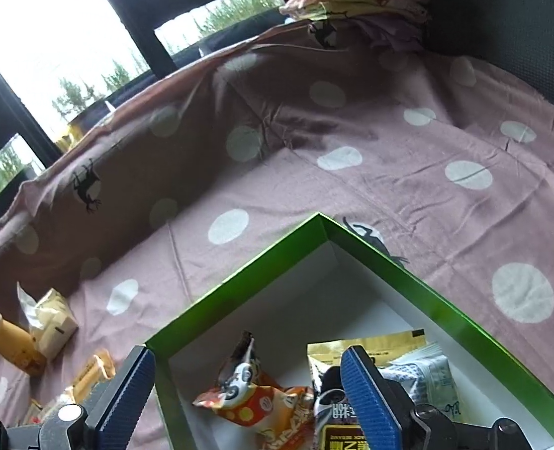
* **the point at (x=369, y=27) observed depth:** 54.7 cm
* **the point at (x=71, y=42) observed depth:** 88.6 cm
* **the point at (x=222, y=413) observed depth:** 18.8 cm
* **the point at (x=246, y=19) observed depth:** 117.8 cm
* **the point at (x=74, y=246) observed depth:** 54.5 cm
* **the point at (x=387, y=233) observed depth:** 32.4 cm
